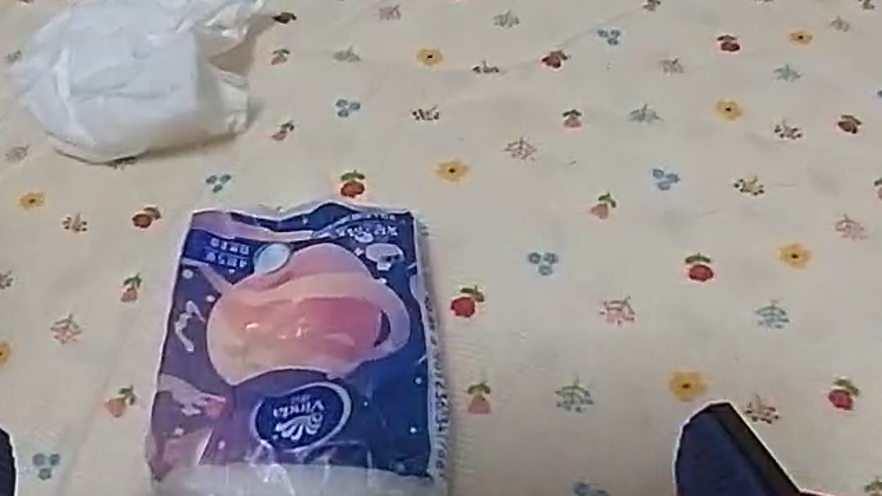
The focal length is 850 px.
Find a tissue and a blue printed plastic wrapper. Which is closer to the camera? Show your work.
Tissue: at (122, 76), depth ≈ 22.7 cm
Blue printed plastic wrapper: at (298, 412), depth ≈ 15.9 cm
Compare the depths: 15.9 < 22.7
Closer: blue printed plastic wrapper
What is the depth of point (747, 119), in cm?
21.7
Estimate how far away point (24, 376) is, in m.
0.192
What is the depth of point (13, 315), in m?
0.205
